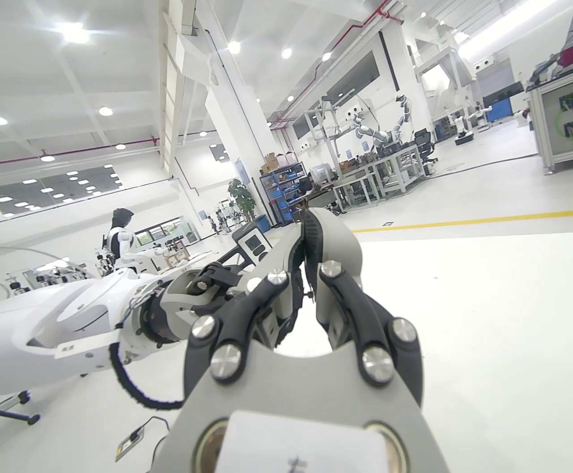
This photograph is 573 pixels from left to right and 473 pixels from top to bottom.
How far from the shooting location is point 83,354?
0.522ft

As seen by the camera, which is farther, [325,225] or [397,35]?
[397,35]

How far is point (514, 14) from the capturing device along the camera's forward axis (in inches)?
171.02

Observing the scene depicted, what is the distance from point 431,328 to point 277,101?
779.4 cm

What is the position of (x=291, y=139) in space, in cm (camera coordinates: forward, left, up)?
(710.1, 42.7, 293.3)

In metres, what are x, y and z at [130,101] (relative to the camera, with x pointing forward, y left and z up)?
(5.229, 4.521, 3.150)

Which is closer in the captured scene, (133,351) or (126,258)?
(133,351)

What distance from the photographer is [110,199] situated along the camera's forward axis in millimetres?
6120

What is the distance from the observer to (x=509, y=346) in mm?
238

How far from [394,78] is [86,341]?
24.320 ft

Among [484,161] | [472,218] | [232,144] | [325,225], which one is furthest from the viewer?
[232,144]

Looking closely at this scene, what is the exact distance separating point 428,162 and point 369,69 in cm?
362.9

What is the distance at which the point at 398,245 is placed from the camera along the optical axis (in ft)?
1.951

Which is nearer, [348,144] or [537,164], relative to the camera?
[537,164]

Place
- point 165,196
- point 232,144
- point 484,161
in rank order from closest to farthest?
point 484,161 < point 232,144 < point 165,196

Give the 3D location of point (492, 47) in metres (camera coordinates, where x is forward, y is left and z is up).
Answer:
(4.725, -4.495, 4.128)

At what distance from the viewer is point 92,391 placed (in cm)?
173.7

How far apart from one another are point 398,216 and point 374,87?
5.105 m

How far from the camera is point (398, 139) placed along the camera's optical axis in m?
3.850

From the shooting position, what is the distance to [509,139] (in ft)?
13.667

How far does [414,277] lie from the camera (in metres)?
0.427

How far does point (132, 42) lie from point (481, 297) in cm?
658.5

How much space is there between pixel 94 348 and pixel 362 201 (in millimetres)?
4458
